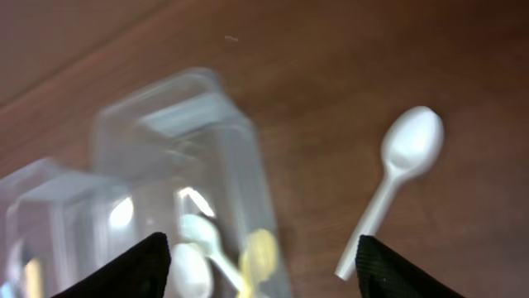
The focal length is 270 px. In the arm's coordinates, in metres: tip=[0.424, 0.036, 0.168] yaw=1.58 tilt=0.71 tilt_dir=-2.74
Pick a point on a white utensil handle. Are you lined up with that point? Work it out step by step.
White utensil handle: pixel (374, 215)
Going straight down, the gripper lands at: (321, 222)
Gap right in the picture ~ 0.049 m
Gap up in the picture ~ 0.007 m
Picture right, in the arm's axes = (cos(yaw), sin(yaw)) = (cos(1.58), sin(1.58)) = (-0.009, 1.000)
Picture up, in the arm's axes = (-sin(yaw), cos(yaw)) = (-1.000, -0.009)
Move = gap right * picture right + gap up * picture up = 0.049 * (-0.009, 1.000) + 0.007 * (-1.000, -0.009) = (-0.007, 0.049) m
Goal = tip + move = (0.424, 0.036) + (-0.007, 0.049) = (0.417, 0.085) m
Distance to move = sqrt((-0.007)**2 + 0.049**2) = 0.049 m
Lined up (within 0.02 m)? 0.049 >= 0.02, so no
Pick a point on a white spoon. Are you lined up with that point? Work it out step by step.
White spoon: pixel (199, 231)
Going straight down, the gripper lands at: (321, 222)
Gap right in the picture ~ -0.127 m
Gap up in the picture ~ -0.011 m
Picture right, in the arm's axes = (cos(yaw), sin(yaw)) = (cos(1.58), sin(1.58)) = (-0.009, 1.000)
Picture up, in the arm's axes = (-sin(yaw), cos(yaw)) = (-1.000, -0.009)
Move = gap right * picture right + gap up * picture up = -0.127 * (-0.009, 1.000) + (-0.011) * (-1.000, -0.009) = (0.012, -0.127) m
Goal = tip + move = (0.424, 0.036) + (0.012, -0.127) = (0.436, -0.091) m
Distance to move = sqrt(0.012**2 + (-0.127)**2) = 0.128 m
Lined up (within 0.02 m)? 0.128 >= 0.02, so no
